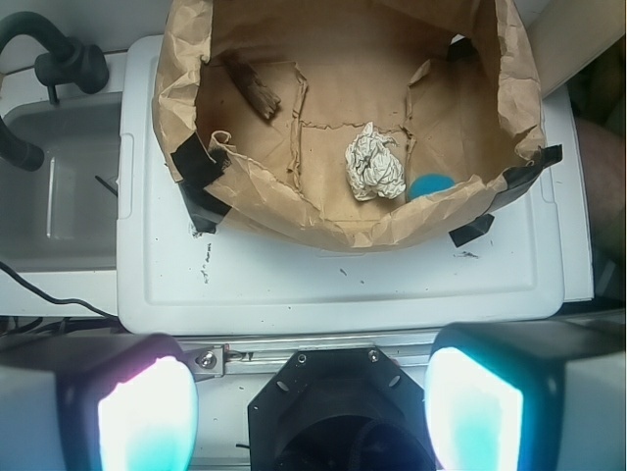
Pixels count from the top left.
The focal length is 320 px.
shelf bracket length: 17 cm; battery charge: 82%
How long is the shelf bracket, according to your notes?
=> 17 cm
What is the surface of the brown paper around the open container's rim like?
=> It is creased and wrinkled, with uneven edges.
What's the depth of the point at (182, 187) in this frame? Round it. Tell me briefly.
=> Close to 20 cm.
Depth estimate for the wad at (372, 163), please. Round it. Tell me briefly.
=> Roughly 27 cm.
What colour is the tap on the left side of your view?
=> The tap is dark grey.
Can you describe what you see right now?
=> I'm looking down at an open brown paper bag or box held with black tape on a white surface, with a few small items inside it, a grey sink with a dark tap to the left, and my gripper at the bottom of the view.
Distance, the point at (432, 300) to the wad at (372, 163)? Round it. Tell me briefly.
=> It comes to 13 cm.
